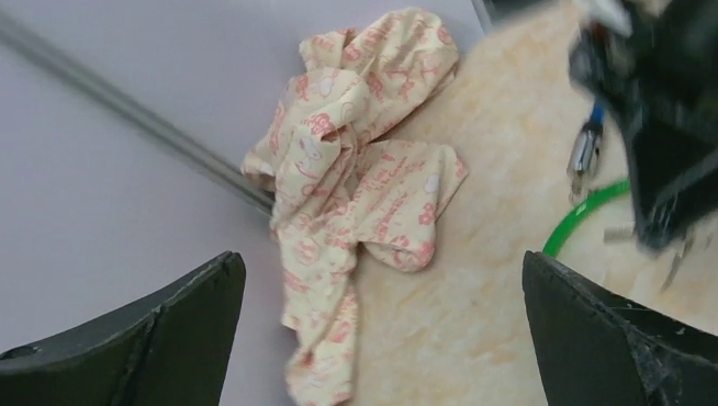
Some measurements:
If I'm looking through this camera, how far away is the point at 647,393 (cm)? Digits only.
7.6
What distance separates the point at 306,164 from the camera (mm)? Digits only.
583
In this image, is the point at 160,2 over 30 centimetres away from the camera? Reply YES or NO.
YES
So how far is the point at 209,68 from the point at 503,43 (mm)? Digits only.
431
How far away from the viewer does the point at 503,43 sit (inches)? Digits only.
26.3
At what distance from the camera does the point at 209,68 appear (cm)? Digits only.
71.0
